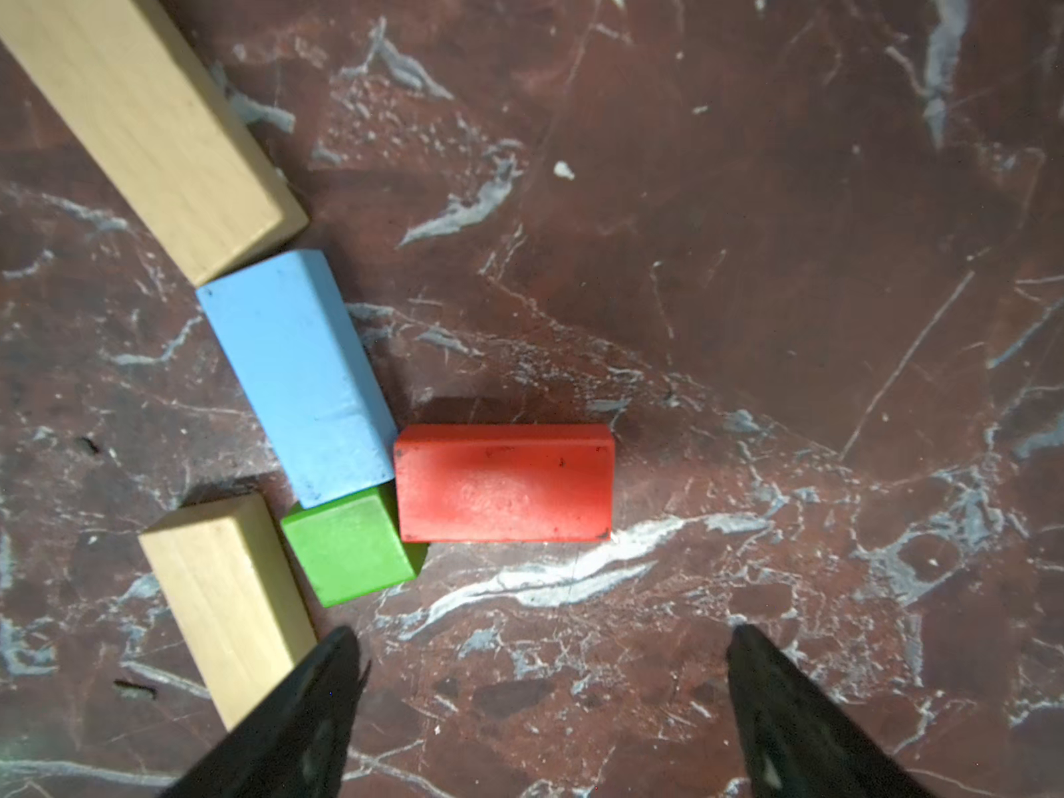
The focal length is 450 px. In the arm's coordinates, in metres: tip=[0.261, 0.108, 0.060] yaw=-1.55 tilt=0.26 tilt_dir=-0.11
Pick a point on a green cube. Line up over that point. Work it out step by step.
Green cube: pixel (355, 558)
Where the gripper would land: (541, 551)
Offset right in the image ≈ -0.054 m
Offset up in the image ≈ -0.002 m
Image right, in the arm's axes = (cos(yaw), sin(yaw)) = (cos(-1.55), sin(-1.55)) = (0.021, -1.000)
Image up, in the arm's axes = (-sin(yaw), cos(yaw)) = (1.000, 0.021)
Move = offset right × image right + offset up × image up = -0.054 × (0.021, -1.000) + (-0.002) × (1.000, 0.021) = (-0.003, 0.054) m
New position = tip + move = (0.261, 0.108) + (-0.003, 0.054) = (0.258, 0.162) m
Length of the move = √((-0.003)² + 0.054²) = 0.054 m
Lined up before the move (within 0.02 m)? 0.054 ≥ 0.02, so no
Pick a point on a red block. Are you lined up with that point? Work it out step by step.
Red block: pixel (493, 483)
Where the gripper would land: (541, 551)
Offset right in the image ≈ -0.014 m
Offset up in the image ≈ 0.020 m
Image right, in the arm's axes = (cos(yaw), sin(yaw)) = (cos(-1.55), sin(-1.55)) = (0.021, -1.000)
Image up, in the arm's axes = (-sin(yaw), cos(yaw)) = (1.000, 0.021)
Move = offset right × image right + offset up × image up = -0.014 × (0.021, -1.000) + 0.020 × (1.000, 0.021) = (0.020, 0.014) m
New position = tip + move = (0.261, 0.108) + (0.020, 0.014) = (0.281, 0.122) m
Length of the move = √(0.020² + 0.014²) = 0.024 m
Lined up (within 0.02 m)? 0.024 ≥ 0.02, so no
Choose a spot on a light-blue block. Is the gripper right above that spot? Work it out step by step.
Light-blue block: pixel (275, 308)
Where the gripper would land: (541, 551)
Offset right in the image ≈ -0.067 m
Offset up in the image ≈ 0.064 m
Image right, in the arm's axes = (cos(yaw), sin(yaw)) = (cos(-1.55), sin(-1.55)) = (0.021, -1.000)
Image up, in the arm's axes = (-sin(yaw), cos(yaw)) = (1.000, 0.021)
Move = offset right × image right + offset up × image up = -0.067 × (0.021, -1.000) + 0.064 × (1.000, 0.021) = (0.063, 0.068) m
New position = tip + move = (0.261, 0.108) + (0.063, 0.068) = (0.324, 0.176) m
Length of the move = √(0.063² + 0.068²) = 0.093 m
Lined up (within 0.02 m)? 0.093 ≥ 0.02, so no
